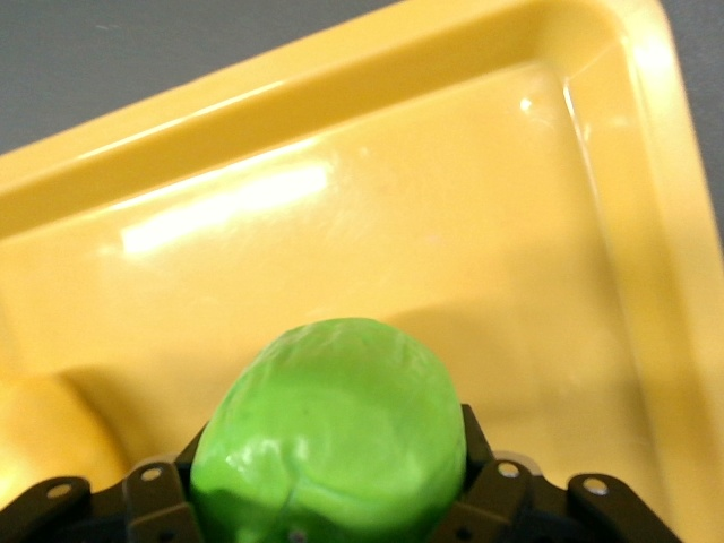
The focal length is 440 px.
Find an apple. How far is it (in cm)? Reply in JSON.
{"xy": [335, 436], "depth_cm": 9.9}
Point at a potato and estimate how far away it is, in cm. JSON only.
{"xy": [41, 440], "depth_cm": 18.4}
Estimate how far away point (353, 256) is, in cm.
18.6
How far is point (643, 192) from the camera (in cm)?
14.8
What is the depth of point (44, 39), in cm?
20.2
